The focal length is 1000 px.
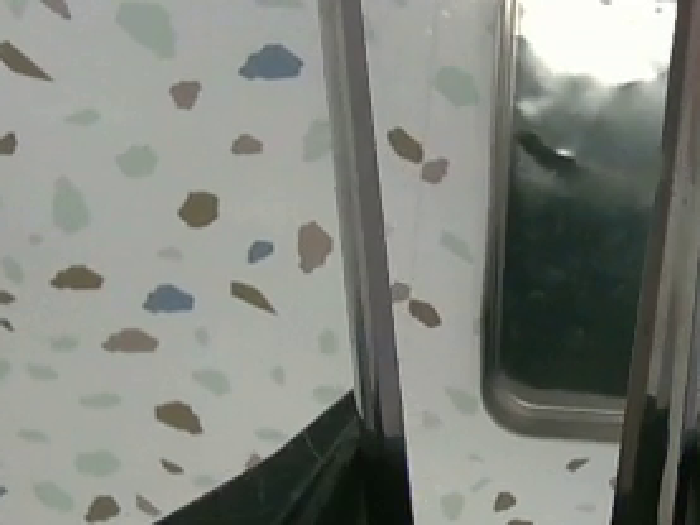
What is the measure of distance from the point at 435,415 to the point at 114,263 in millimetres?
129

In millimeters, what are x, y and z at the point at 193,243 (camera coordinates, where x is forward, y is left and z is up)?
(358, 52, 6)

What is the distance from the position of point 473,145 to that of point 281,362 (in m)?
0.117

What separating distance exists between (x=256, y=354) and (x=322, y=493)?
0.283 meters

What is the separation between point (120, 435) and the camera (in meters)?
0.417

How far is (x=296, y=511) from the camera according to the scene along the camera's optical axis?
0.095m

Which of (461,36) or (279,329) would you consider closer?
(461,36)

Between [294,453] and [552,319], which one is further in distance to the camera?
[552,319]

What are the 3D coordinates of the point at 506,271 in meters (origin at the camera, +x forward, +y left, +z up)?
(0.340, -0.054, -0.003)

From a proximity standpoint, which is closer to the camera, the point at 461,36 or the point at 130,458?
the point at 461,36

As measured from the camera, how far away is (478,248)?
1.112 ft

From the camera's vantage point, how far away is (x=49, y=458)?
0.429 metres

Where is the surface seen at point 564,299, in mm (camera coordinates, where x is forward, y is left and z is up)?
(343, -75, -13)

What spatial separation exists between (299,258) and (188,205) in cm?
4.1

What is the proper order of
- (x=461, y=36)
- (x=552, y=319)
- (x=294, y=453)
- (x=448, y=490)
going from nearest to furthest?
(x=294, y=453), (x=461, y=36), (x=552, y=319), (x=448, y=490)

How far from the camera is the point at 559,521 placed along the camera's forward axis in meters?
0.407

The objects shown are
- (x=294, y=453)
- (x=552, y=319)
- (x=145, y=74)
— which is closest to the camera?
(x=294, y=453)

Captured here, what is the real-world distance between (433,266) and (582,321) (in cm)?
5.7

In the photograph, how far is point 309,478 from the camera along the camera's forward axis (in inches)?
4.10

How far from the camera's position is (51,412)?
1.360 feet

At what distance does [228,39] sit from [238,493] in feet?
0.759

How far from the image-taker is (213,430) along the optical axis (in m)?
0.407

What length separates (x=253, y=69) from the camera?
1.040 ft
